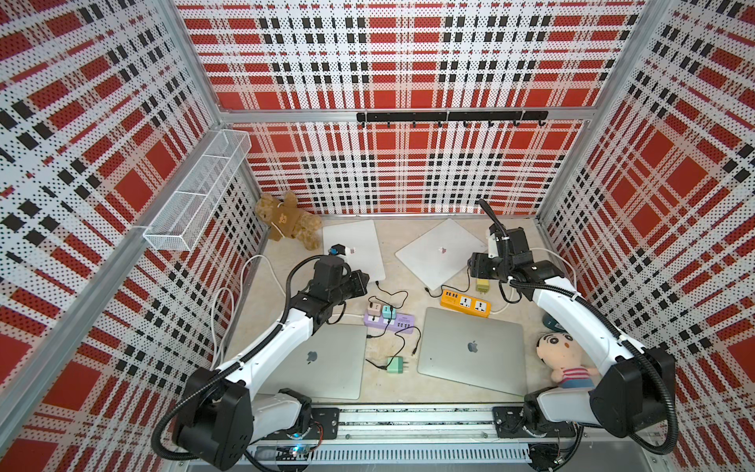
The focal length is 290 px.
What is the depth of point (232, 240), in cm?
101.2
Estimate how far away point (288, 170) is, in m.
1.100
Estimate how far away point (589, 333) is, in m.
0.467
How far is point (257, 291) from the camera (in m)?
1.020
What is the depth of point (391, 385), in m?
0.815
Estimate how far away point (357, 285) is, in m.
0.745
